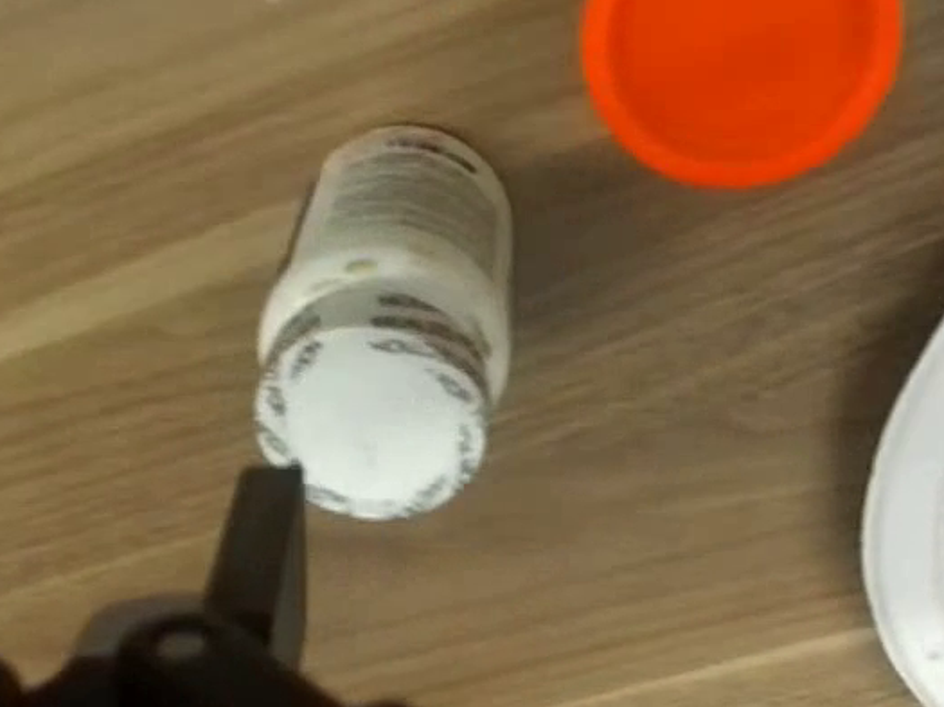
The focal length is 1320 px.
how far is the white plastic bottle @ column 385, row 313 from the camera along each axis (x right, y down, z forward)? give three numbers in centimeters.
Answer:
(-0.4, -0.3, 21.6)
